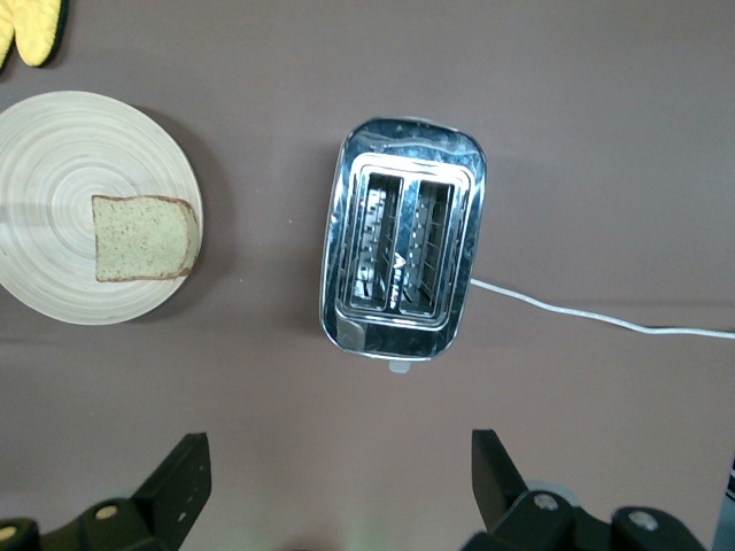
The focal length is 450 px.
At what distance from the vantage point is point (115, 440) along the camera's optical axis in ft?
2.196

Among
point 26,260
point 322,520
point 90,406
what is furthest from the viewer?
point 322,520

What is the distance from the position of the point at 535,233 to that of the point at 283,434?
1.577 feet

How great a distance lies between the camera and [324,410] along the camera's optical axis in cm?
67.2

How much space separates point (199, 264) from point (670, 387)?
2.419 feet

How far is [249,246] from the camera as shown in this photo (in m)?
0.630

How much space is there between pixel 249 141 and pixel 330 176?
0.389 ft

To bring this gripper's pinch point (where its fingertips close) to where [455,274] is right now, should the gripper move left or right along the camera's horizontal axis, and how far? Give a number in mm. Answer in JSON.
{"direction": "right", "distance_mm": 101}

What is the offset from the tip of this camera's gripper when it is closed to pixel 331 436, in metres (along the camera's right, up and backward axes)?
(-0.049, -0.185, -0.516)

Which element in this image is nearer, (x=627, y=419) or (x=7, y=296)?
(x=7, y=296)

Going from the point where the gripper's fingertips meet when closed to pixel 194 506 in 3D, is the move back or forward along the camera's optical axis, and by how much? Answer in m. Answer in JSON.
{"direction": "back", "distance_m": 0.027}

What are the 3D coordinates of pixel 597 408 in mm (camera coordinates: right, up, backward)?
(354, -204, -687)

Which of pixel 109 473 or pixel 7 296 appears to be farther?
pixel 109 473

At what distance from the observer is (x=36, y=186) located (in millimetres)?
592

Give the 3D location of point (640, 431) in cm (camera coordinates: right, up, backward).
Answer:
(42.7, -24.3, -69.6)

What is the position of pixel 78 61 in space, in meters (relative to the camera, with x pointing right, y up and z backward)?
(-0.386, 0.286, -0.583)

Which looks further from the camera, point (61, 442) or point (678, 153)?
point (61, 442)

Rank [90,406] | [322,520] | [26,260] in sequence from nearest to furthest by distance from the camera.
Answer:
[26,260], [90,406], [322,520]

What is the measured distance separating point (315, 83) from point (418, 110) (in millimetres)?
144

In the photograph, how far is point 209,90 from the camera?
59.4cm

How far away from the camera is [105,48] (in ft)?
1.907

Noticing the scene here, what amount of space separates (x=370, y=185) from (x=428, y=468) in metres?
0.447

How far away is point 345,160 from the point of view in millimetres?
441

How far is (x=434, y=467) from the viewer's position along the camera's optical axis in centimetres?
69.4

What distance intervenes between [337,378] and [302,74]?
0.431m

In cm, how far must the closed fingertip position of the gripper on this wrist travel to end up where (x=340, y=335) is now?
31.4

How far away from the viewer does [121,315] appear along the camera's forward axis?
0.603 meters
